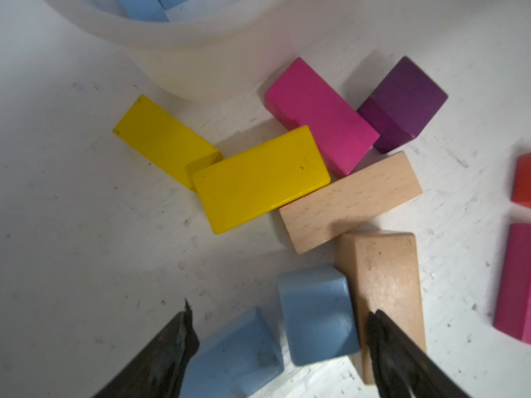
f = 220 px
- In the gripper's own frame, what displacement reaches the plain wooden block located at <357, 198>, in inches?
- right 1.6 inches, up 1.3 inches, forward 1.6 inches
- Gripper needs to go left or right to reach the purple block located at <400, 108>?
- right
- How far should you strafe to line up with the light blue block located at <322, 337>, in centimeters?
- right 1.9 centimeters
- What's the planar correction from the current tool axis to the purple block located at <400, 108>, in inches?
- right 2.3 inches, up 2.9 inches
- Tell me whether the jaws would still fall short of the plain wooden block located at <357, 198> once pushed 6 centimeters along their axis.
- nope
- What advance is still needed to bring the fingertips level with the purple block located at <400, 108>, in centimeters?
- 5.1 centimeters
